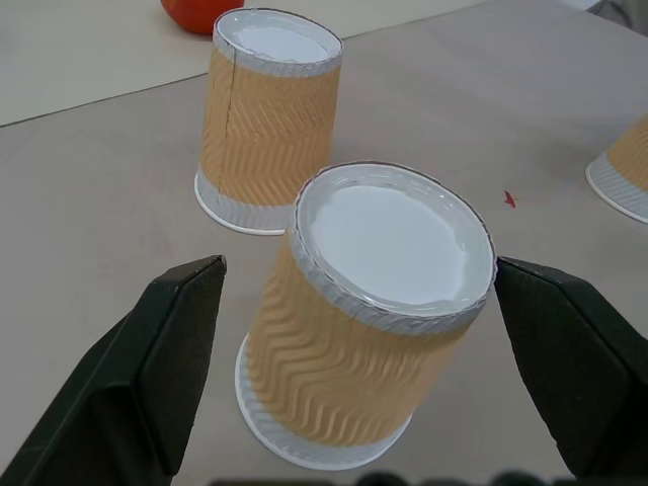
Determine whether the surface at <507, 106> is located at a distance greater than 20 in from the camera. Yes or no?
No.
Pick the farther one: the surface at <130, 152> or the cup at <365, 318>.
surface at <130, 152>
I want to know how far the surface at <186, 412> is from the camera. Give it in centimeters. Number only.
7.5
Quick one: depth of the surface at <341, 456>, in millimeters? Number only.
138
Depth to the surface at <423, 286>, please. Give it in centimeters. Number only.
9.5
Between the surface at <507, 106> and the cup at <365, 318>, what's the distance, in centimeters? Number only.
34.4
